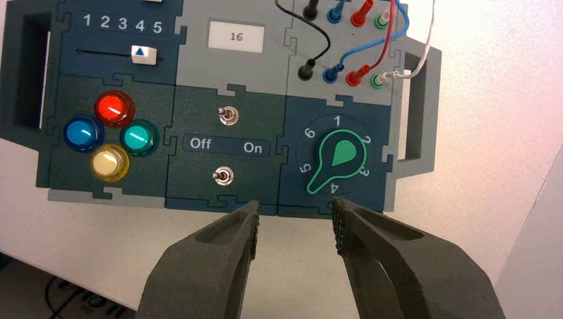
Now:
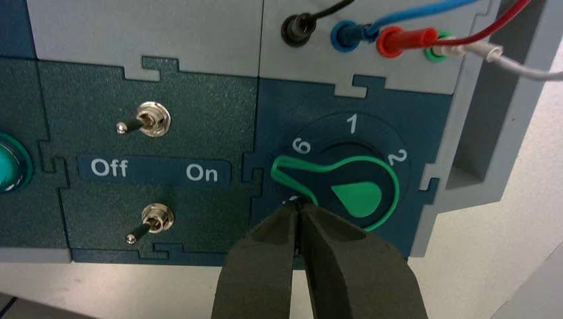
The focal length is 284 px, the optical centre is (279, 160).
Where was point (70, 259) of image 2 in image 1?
[164, 205]
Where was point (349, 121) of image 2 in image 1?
[335, 119]
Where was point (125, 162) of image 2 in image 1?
[210, 140]
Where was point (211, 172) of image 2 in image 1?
[258, 147]
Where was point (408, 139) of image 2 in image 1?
[370, 130]
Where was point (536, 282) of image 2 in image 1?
[504, 279]
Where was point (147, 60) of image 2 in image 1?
[229, 86]
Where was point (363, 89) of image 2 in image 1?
[341, 102]
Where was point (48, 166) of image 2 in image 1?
[167, 141]
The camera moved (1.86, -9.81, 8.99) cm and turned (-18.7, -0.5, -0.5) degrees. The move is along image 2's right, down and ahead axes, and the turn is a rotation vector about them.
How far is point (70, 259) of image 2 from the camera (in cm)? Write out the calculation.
Match in image 1: (164, 205)
Lens distortion: small
With the camera's turn undone = (164, 205) rotated by (18.7, 0.5, 0.5) degrees = (167, 110)
Shift in y = 110 - 259 = -149 px
Pixels from centre = 110 - 160 = -50 px
Depth = (focal length * move down - pixels from centre * move ahead) / shift = (284 * (-9.81) - (-50) * 8.99) / (-149) = (-2786.04 - (-449.5)) / (-149) = -2336.54 / (-149) = 15.7 cm
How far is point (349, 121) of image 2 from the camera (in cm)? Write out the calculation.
Match in image 1: (335, 119)
Lens distortion: small
With the camera's turn undone = (335, 119) rotated by (18.7, 0.5, 0.5) degrees = (345, 16)
Shift in y = 16 - 121 = -105 px
Pixels from centre = 16 - 160 = -144 px
Depth = (focal length * move down - pixels from centre * move ahead) / shift = (284 * (-9.81) - (-144) * 8.99) / (-105) = (-2786.04 - (-1294.56)) / (-105) = -1491.48 / (-105) = 14.2 cm
